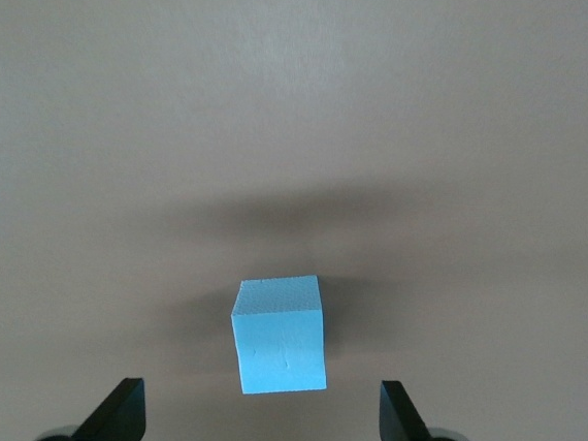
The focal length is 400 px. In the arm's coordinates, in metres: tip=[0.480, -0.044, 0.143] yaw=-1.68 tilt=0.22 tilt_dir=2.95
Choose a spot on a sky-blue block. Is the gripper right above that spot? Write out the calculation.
Sky-blue block: pixel (278, 312)
Going straight down, the gripper lands at: (278, 259)
Offset right in the picture ≈ 0.001 m
Offset up in the picture ≈ -0.012 m
Picture right, in the arm's axes = (cos(yaw), sin(yaw)) = (cos(-1.68), sin(-1.68)) = (-0.109, -0.994)
Picture up, in the arm's axes = (-sin(yaw), cos(yaw)) = (0.994, -0.109)
Move = offset right * picture right + offset up * picture up = 0.001 * (-0.109, -0.994) + (-0.012) * (0.994, -0.109) = (-0.012, 0.000) m
Target = tip + move = (0.480, -0.044) + (-0.012, 0.000) = (0.468, -0.044) m
Distance to move = sqrt((-0.012)^2 + 0.000^2) = 0.012 m
Lined up (within 0.02 m)? 0.012 < 0.02, so yes
